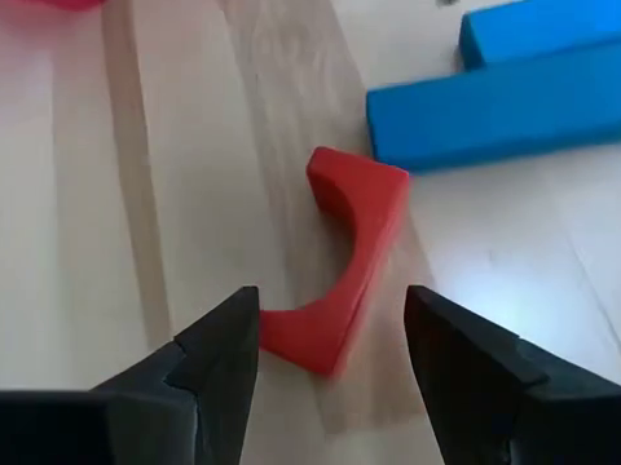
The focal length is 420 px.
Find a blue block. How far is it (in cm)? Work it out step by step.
Pixel: (590, 96)
Endpoints: (515, 63), (529, 152)
Size in the image = √((529 - 515)² + (152 - 63)²) = 90 px
Physical size ≈ 3.0 cm
Distance from the camera = focal length × physical size / size in the image = 420 × 3.0 / 90 = 14.0 cm
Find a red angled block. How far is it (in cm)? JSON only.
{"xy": [360, 186], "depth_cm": 12.2}
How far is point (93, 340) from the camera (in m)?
0.15
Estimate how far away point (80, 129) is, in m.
0.18
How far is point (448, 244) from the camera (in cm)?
13.7
